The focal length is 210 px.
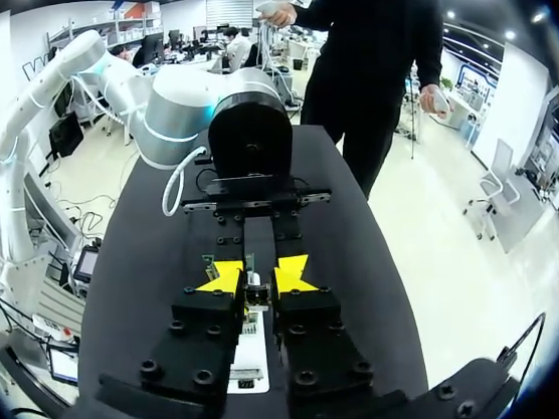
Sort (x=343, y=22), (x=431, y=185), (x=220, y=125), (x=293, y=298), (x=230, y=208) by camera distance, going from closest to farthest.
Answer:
(x=293, y=298)
(x=220, y=125)
(x=230, y=208)
(x=343, y=22)
(x=431, y=185)

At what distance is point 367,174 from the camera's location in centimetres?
90.5

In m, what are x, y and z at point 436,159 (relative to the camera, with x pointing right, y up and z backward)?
(2.129, 0.621, -2.222)

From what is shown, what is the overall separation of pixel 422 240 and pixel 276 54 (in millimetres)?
5207

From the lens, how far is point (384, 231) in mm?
1432

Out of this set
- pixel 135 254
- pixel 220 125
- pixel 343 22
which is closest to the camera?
pixel 220 125

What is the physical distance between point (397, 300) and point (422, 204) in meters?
1.705

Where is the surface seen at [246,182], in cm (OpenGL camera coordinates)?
(-2.8, 2.3, -18.1)

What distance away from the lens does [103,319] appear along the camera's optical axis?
27.3 centimetres

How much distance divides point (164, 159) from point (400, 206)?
70.57 inches

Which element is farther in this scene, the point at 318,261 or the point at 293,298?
the point at 318,261

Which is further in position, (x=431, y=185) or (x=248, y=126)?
(x=431, y=185)

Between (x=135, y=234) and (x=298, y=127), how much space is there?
649mm

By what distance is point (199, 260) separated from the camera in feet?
1.302

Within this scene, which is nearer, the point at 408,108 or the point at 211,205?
the point at 211,205

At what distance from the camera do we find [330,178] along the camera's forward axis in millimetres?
575

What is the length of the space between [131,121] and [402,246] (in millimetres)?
1635

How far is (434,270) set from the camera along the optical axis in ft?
4.001

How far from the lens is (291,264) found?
14.3 centimetres

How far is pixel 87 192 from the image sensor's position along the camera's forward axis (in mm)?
1462

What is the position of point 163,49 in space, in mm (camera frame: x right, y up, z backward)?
(-1486, 2071, -1868)

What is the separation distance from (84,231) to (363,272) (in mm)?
1925

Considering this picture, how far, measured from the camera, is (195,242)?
422 mm
